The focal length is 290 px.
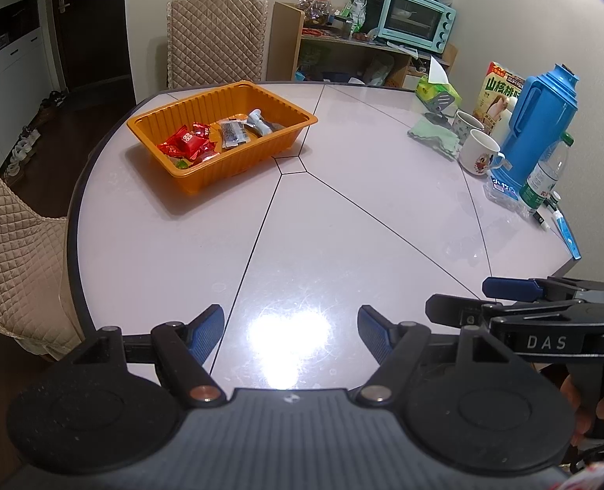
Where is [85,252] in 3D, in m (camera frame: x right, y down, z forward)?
(-0.297, 0.012, 0.323)

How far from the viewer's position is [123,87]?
2.04 meters

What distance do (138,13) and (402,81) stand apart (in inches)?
53.28

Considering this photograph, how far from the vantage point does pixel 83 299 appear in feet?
0.93

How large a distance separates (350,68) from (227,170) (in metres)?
1.45

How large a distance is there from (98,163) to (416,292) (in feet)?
1.89

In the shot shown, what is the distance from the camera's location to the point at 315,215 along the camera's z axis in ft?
1.40

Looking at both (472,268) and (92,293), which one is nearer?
(92,293)

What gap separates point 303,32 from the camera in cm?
96.1

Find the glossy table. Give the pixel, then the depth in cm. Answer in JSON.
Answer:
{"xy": [337, 234], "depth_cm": 41.1}

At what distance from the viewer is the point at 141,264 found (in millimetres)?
331

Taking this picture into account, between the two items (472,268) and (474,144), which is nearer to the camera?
(472,268)

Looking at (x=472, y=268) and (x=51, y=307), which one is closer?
(x=472, y=268)

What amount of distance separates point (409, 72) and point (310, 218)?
127.4cm

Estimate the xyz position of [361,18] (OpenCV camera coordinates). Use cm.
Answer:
(30.7, -112.0, 110.1)

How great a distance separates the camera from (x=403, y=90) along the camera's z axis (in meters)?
0.84

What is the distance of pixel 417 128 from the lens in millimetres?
629

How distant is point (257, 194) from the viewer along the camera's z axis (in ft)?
1.43
